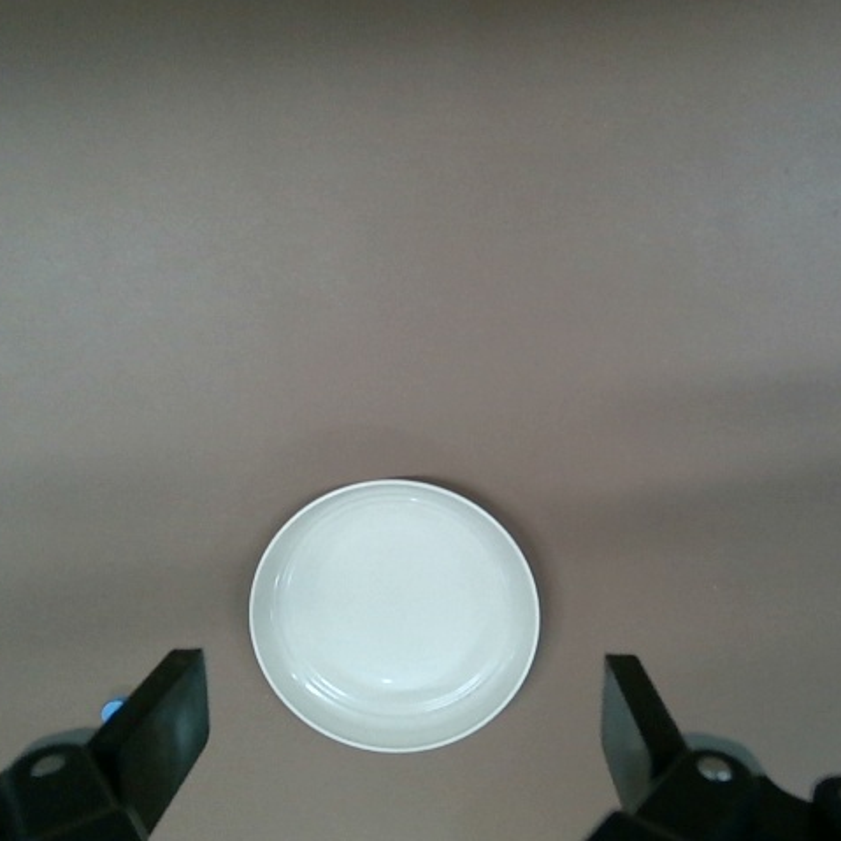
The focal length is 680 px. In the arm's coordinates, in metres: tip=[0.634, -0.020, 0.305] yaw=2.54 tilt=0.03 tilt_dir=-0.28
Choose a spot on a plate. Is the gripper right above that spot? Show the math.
Plate: pixel (394, 613)
Spot straight below the gripper: (449, 453)
Gap right in the picture ≈ -0.041 m
Gap up in the picture ≈ -0.114 m
Picture right, in the arm's axes = (cos(yaw), sin(yaw)) = (cos(2.54), sin(2.54)) = (-0.824, 0.566)
Picture up, in the arm's axes = (-sin(yaw), cos(yaw)) = (-0.566, -0.824)
Move = gap right × picture right + gap up × picture up = -0.041 × (-0.824, 0.566) + (-0.114) × (-0.566, -0.824) = (0.098, 0.071) m
Goal = tip + move = (0.634, -0.020) + (0.098, 0.071) = (0.732, 0.051) m
Length of the move = √(0.098² + 0.071²) = 0.121 m
Lined up (within 0.02 m)? 0.121 ≥ 0.02, so no
